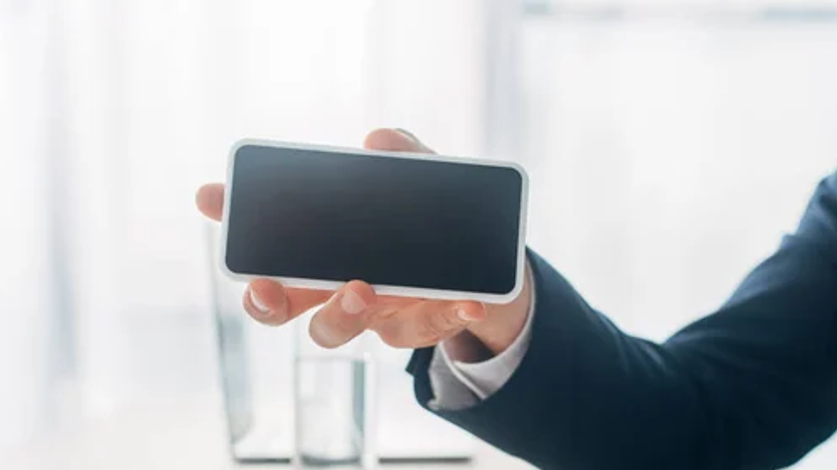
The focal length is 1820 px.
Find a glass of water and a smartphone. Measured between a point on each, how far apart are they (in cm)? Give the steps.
Glass of water: pixel (334, 430), depth ≈ 120.0 cm
Smartphone: pixel (374, 221), depth ≈ 98.3 cm
Difference in the image plane ≈ 13.0 cm
Depth difference = 120.0 − 98.3 = 21.7 cm
Straight-line distance = √(difference in the image plane² + depth difference²) = √(13.0² + 21.7²) = 25.3 cm
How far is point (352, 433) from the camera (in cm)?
119.8
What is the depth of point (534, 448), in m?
1.12
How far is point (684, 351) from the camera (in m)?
1.25
